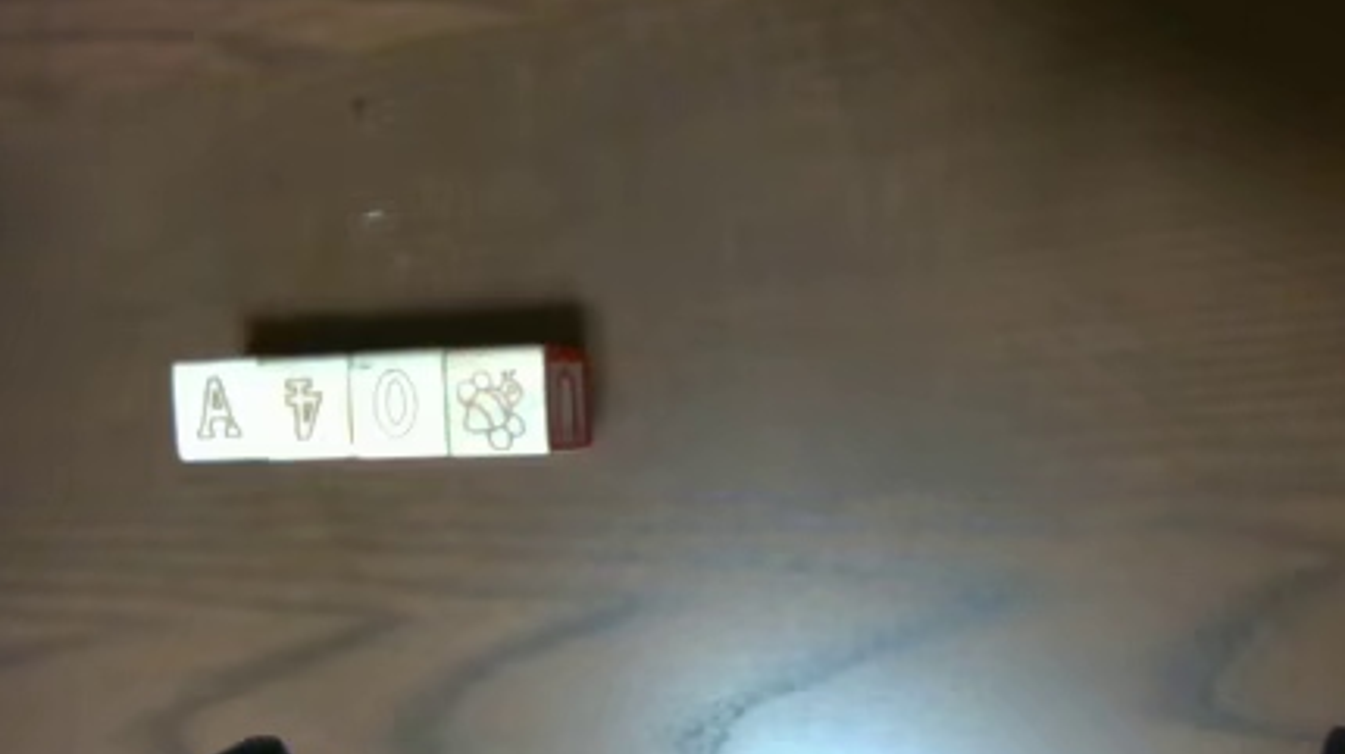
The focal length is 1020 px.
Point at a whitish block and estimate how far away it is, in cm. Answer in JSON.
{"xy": [395, 377], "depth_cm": 28.4}
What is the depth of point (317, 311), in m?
0.32
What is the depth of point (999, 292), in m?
0.28
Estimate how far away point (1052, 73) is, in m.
0.27
